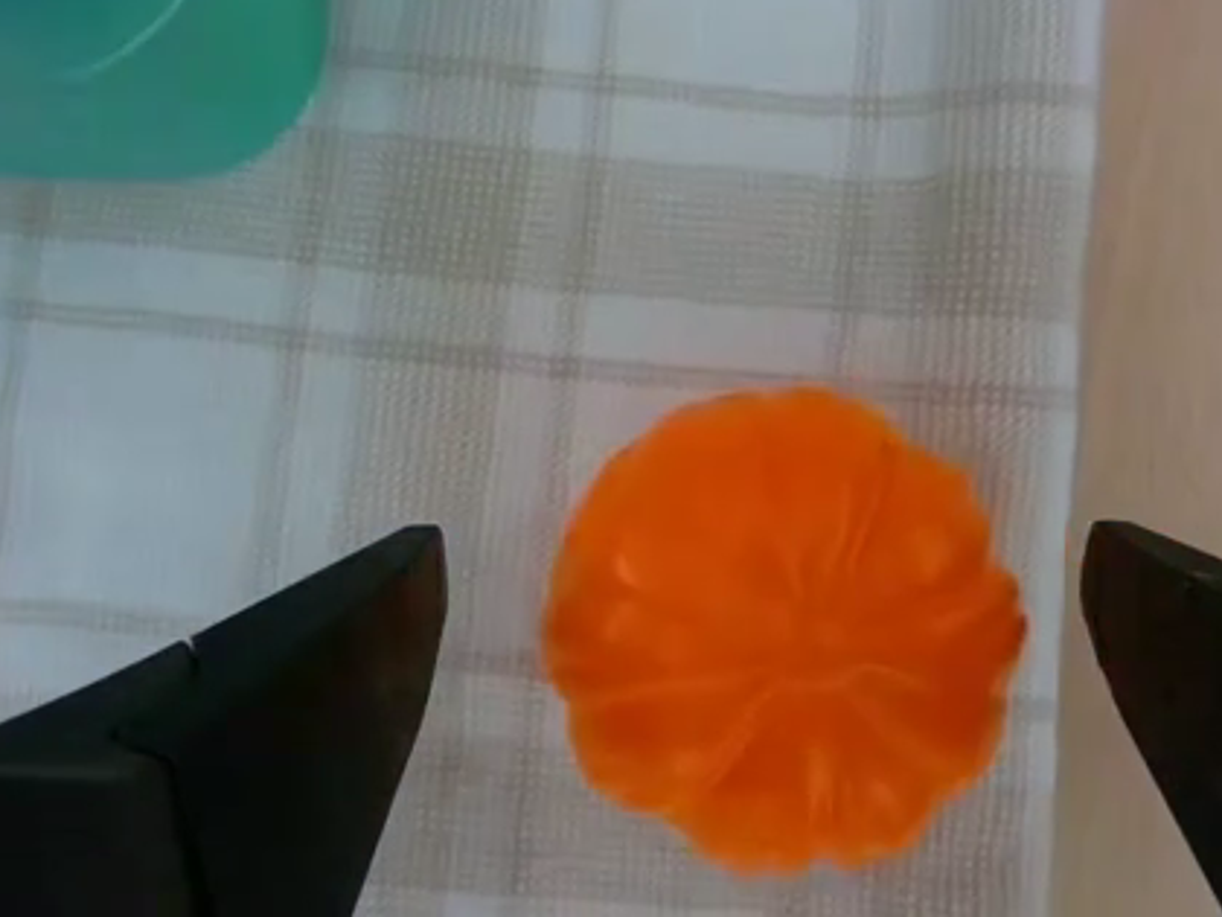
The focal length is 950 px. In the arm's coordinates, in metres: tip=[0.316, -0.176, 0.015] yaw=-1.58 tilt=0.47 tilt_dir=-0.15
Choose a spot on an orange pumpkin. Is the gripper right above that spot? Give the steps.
Orange pumpkin: pixel (784, 618)
Where the gripper would land: (741, 567)
Offset right in the picture ≈ 0.002 m
Offset up in the picture ≈ -0.004 m
Picture right, in the arm's axes = (cos(yaw), sin(yaw)) = (cos(-1.58), sin(-1.58)) = (-0.009, -1.000)
Picture up, in the arm's axes = (-sin(yaw), cos(yaw)) = (1.000, -0.009)
Move = offset right × picture right + offset up × picture up = 0.002 × (-0.009, -1.000) + (-0.004) × (1.000, -0.009) = (-0.004, -0.002) m
New position = tip + move = (0.316, -0.176) + (-0.004, -0.002) = (0.312, -0.178) m
Length of the move = √((-0.004)² + (-0.002)²) = 0.004 m
Lined up (within 0.02 m)? 0.004 < 0.02, so yes
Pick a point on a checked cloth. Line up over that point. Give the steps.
Checked cloth: pixel (97, 452)
Where the gripper would land: (741, 567)
Offset right in the picture ≈ -0.082 m
Offset up in the picture ≈ 0.014 m
Picture right, in the arm's axes = (cos(yaw), sin(yaw)) = (cos(-1.58), sin(-1.58)) = (-0.009, -1.000)
Picture up, in the arm's axes = (-sin(yaw), cos(yaw)) = (1.000, -0.009)
Move = offset right × picture right + offset up × picture up = -0.082 × (-0.009, -1.000) + 0.014 × (1.000, -0.009) = (0.015, 0.082) m
New position = tip + move = (0.316, -0.176) + (0.015, 0.082) = (0.331, -0.094) m
Length of the move = √(0.015² + 0.082²) = 0.083 m
Lined up before the move (within 0.02 m)? 0.083 ≥ 0.02, so no
